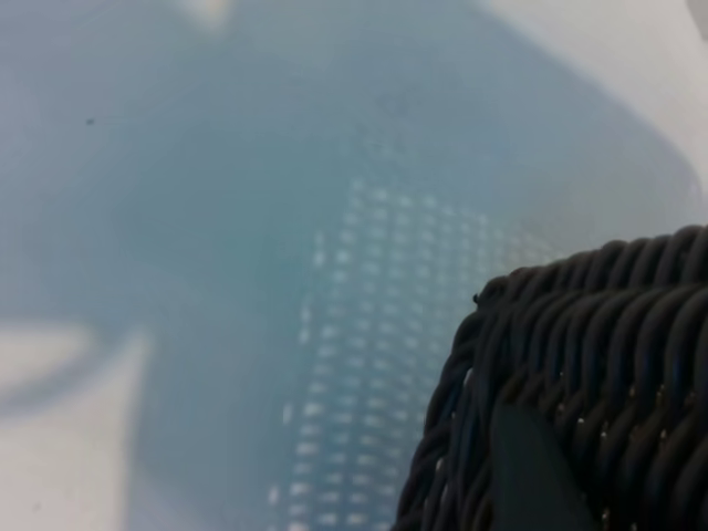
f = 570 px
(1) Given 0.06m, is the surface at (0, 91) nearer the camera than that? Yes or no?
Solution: No.
